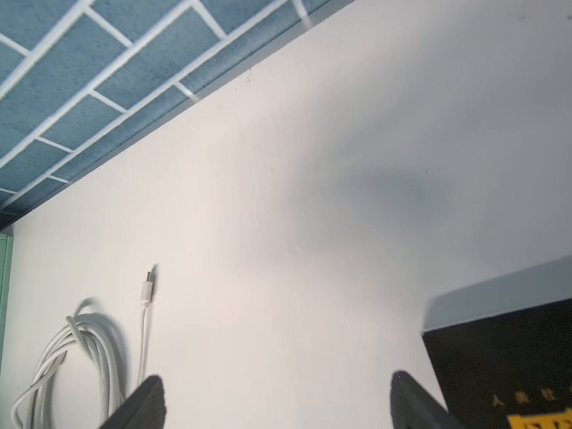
| closest to fingertips between the black gold-lettered book near <568, 376> and the loose white plug near <147, 284> | The black gold-lettered book. |
